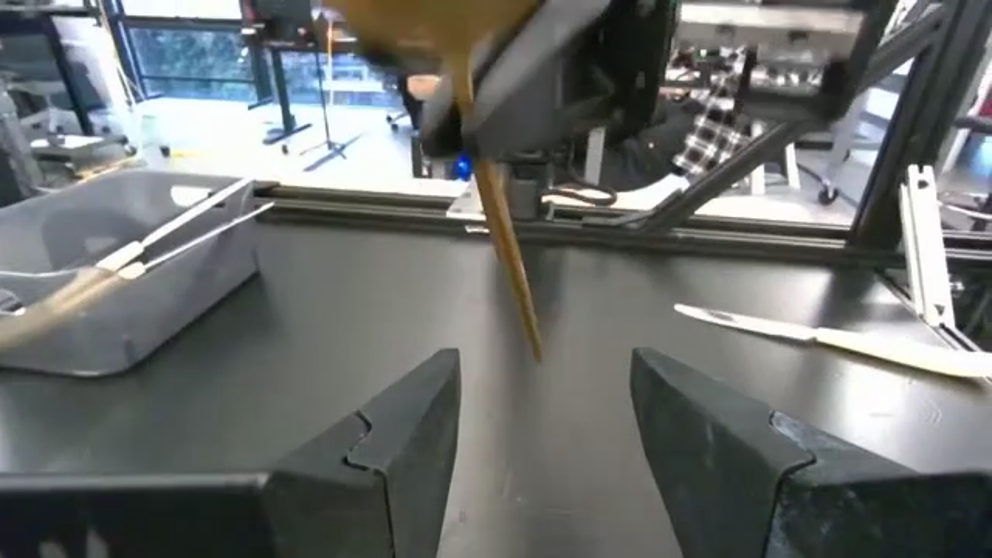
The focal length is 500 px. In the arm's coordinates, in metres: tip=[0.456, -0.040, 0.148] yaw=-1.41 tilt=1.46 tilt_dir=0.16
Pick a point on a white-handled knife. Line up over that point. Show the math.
White-handled knife: pixel (946, 361)
Going straight down, the gripper lands: below the picture
Offset right in the picture ≈ 0.312 m
Offset up in the picture ≈ 0.206 m
Picture right, in the arm's axes = (cos(yaw), sin(yaw)) = (cos(-1.41), sin(-1.41)) = (0.160, -0.987)
Picture up, in the arm's axes = (-sin(yaw), cos(yaw)) = (0.987, 0.160)
Move = offset right * picture right + offset up * picture up = 0.312 * (0.160, -0.987) + 0.206 * (0.987, 0.160) = (0.253, -0.275) m
Goal = tip + move = (0.456, -0.040) + (0.253, -0.275) = (0.709, -0.315) m
Length of the move = sqrt(0.253^2 + (-0.275)^2) = 0.374 m
Lined up before moving (within 0.02 m)? 0.374 >= 0.02, so no
